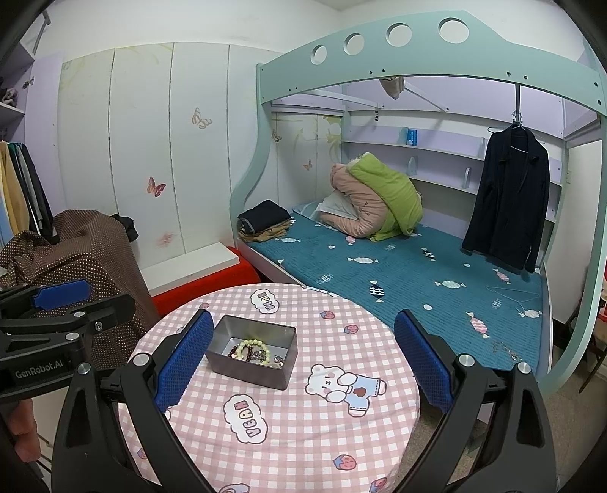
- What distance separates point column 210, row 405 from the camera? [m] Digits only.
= 0.30
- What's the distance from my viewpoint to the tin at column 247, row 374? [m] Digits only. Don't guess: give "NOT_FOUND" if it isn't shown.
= 0.34
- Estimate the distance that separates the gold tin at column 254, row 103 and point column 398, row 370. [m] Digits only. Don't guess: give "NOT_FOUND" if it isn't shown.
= NOT_FOUND
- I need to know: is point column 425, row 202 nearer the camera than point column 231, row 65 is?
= No.
